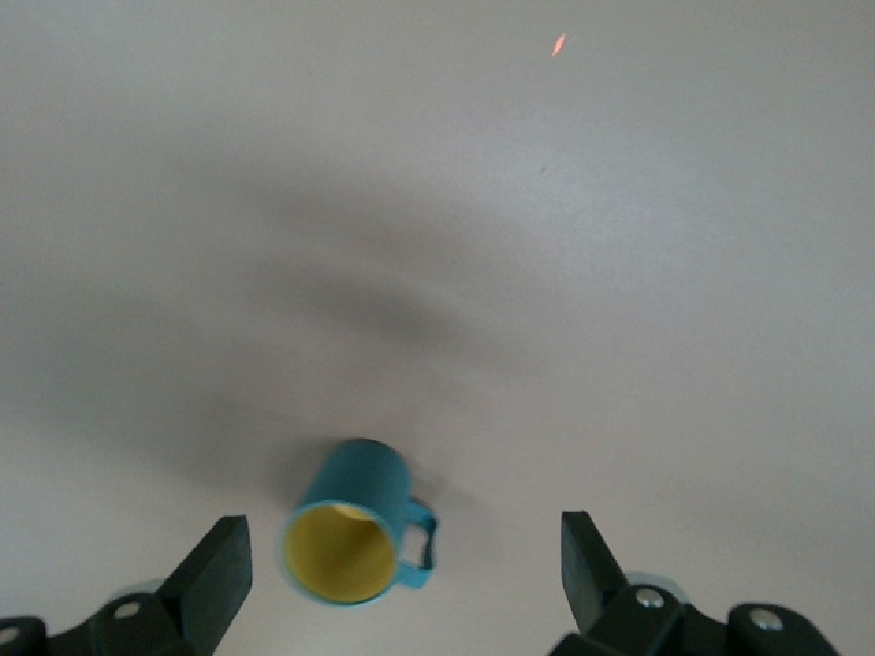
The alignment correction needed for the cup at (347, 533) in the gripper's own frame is 60 mm left and 129 mm down.
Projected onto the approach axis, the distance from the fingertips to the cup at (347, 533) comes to 239 mm.
